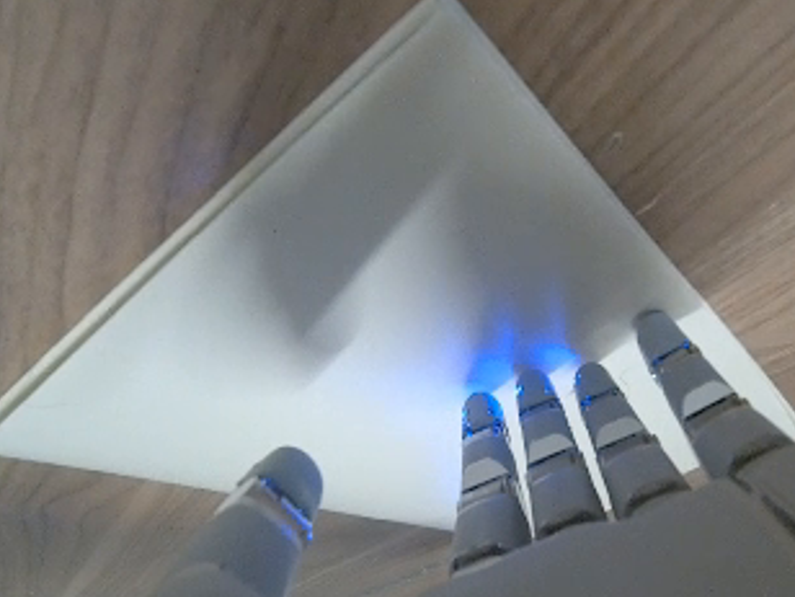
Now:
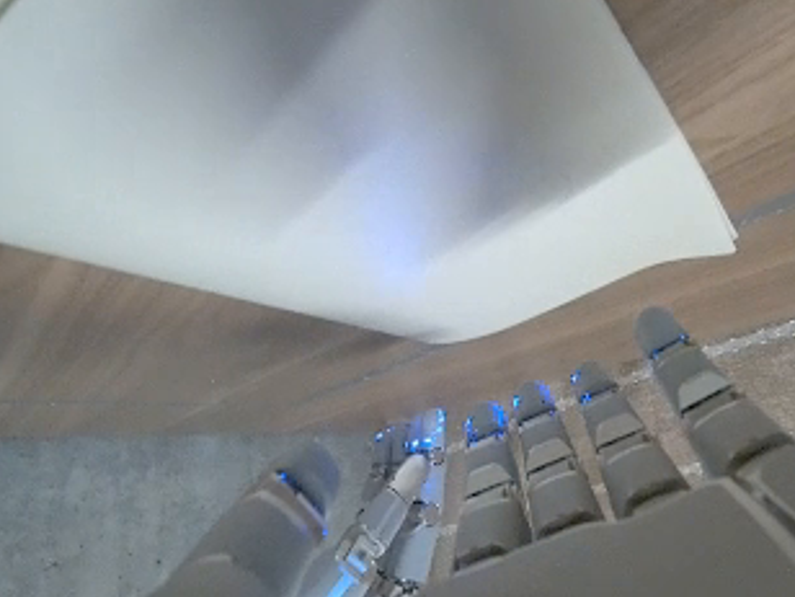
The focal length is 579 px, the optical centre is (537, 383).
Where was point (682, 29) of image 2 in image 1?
[729, 264]
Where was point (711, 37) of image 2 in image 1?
[758, 268]
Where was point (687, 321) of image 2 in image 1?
hidden
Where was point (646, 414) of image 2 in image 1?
out of view
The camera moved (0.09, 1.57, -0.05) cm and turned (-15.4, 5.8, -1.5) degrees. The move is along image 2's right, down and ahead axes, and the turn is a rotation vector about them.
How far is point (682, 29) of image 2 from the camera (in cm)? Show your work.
In image 1: (729, 264)
Lens distortion: small, but non-square pixels can throw off triangulation
Depth ≈ 16.8 cm
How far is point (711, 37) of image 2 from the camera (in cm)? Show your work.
In image 1: (758, 268)
Lens distortion: small, but non-square pixels can throw off triangulation
Depth ≈ 17.1 cm
